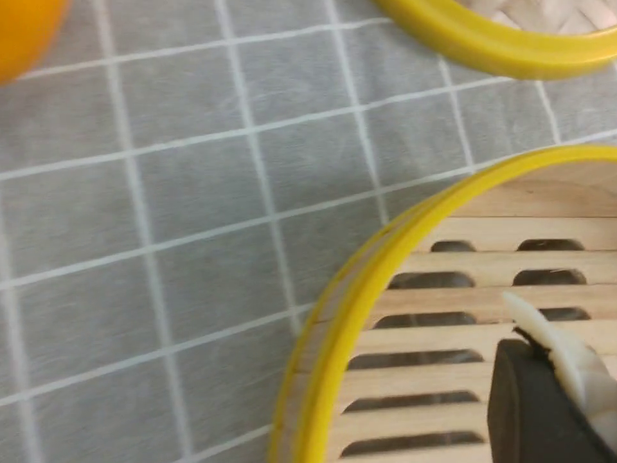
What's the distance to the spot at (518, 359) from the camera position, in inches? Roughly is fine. 4
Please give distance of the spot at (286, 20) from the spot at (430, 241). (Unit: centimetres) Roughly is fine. 12
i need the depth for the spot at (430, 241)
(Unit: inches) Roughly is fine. 9
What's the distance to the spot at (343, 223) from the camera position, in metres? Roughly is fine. 0.25
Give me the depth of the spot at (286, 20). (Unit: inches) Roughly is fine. 11
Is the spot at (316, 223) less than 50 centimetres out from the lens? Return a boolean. true
